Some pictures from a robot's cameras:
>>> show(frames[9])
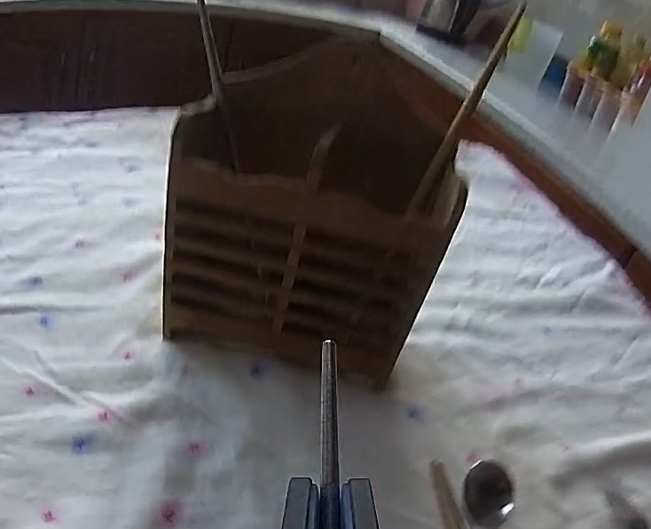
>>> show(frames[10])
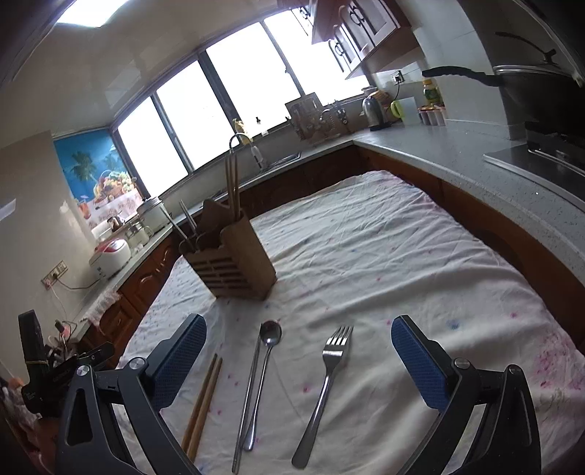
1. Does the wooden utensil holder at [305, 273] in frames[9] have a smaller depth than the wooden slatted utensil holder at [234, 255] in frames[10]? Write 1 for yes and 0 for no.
1
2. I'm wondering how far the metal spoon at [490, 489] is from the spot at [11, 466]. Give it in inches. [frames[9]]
9.8in
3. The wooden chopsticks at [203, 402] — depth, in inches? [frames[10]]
9.1in
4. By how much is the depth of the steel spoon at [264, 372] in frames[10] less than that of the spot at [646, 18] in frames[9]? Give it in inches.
34.5in
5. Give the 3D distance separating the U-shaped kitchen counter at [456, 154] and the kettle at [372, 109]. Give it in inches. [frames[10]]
38.1in
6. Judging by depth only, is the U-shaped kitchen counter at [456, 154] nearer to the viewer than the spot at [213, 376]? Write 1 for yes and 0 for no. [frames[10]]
0
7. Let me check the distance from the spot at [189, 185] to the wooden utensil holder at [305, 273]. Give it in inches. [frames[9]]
3.0in
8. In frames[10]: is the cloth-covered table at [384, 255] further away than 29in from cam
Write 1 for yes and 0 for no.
0
